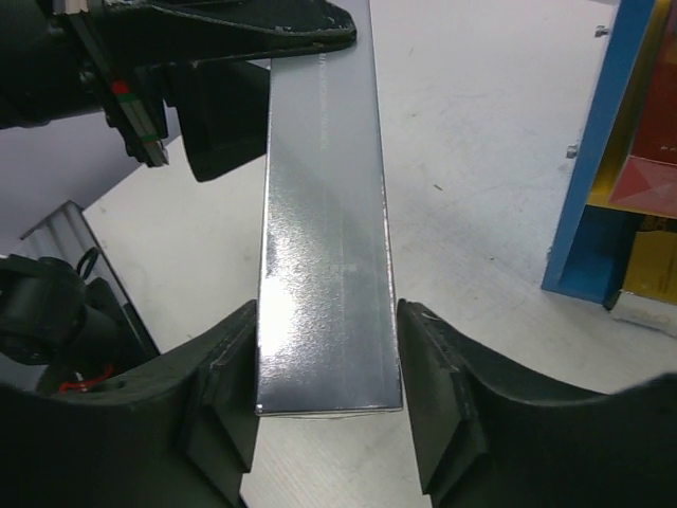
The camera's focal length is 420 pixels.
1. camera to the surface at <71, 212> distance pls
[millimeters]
629 mm
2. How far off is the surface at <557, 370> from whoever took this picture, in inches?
13.2 in
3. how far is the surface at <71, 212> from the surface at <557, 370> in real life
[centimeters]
67.3 cm
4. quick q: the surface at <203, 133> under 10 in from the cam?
yep
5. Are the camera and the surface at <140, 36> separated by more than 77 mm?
yep
